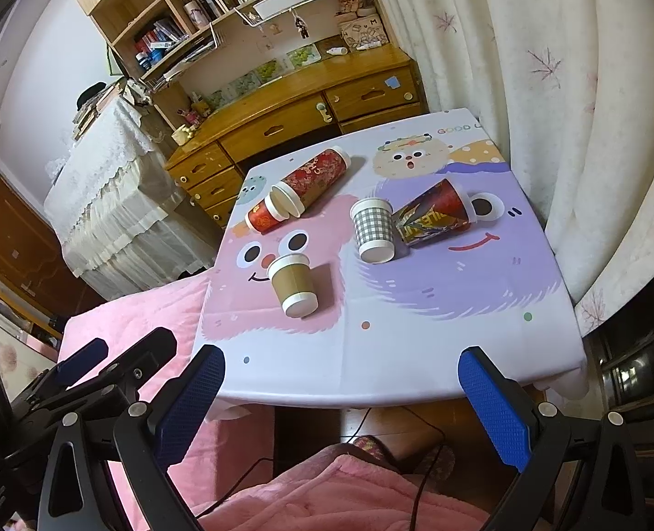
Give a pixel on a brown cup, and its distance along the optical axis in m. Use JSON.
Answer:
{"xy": [291, 284], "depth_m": 0.442}

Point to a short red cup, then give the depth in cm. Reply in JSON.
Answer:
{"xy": [263, 218], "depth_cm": 59.9}

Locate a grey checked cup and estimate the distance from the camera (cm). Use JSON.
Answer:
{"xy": [373, 230], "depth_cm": 43.3}

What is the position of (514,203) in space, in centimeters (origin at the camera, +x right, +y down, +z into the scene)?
(33.4, -11.3, 41.7)

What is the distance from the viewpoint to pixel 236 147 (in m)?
1.16

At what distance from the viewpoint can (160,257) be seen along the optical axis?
5.319 ft

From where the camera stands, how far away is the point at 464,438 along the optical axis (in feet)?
2.51

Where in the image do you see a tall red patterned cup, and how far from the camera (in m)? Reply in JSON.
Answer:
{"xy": [311, 182], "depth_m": 0.577}

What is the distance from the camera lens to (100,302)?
199.1cm

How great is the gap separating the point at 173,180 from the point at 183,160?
0.27 m

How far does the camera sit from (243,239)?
0.67 meters

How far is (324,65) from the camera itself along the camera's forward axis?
1.16 m

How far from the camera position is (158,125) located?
49.01 inches

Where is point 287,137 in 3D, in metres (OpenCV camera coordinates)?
(-0.174, -0.552, 1.128)

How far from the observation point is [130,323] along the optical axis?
951 millimetres

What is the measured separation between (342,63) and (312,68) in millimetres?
213

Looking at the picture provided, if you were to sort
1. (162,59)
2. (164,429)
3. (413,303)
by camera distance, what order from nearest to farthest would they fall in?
(164,429), (413,303), (162,59)

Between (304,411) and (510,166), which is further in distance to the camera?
(304,411)

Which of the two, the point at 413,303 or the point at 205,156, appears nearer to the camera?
the point at 413,303

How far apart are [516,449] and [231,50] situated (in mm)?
1835

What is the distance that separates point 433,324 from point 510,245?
0.18 m
